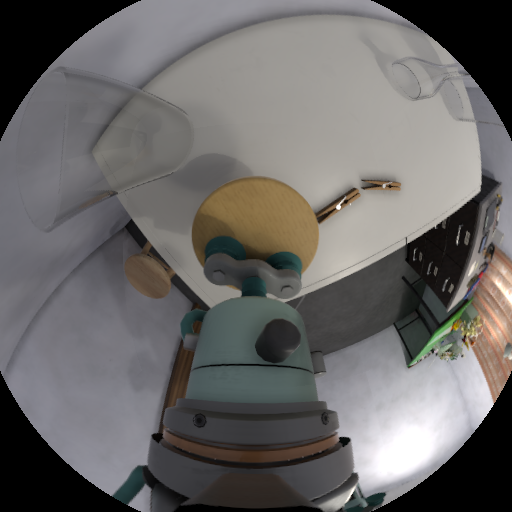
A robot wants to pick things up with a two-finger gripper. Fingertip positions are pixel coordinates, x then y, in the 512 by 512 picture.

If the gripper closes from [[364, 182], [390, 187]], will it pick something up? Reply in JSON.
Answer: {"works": false, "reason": "too_narrow"}

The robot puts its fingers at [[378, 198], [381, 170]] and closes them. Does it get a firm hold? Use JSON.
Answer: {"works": true}

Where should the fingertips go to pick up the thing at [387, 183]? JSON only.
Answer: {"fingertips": [[380, 196], [381, 172]]}

